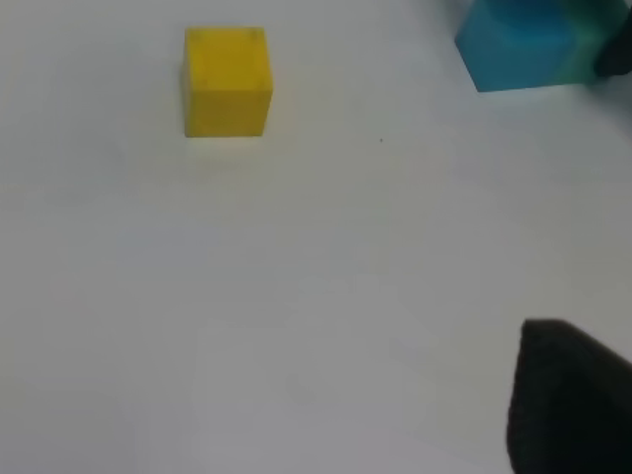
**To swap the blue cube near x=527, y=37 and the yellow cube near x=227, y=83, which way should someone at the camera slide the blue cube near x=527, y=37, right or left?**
left

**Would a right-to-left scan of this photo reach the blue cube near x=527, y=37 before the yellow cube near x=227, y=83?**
yes

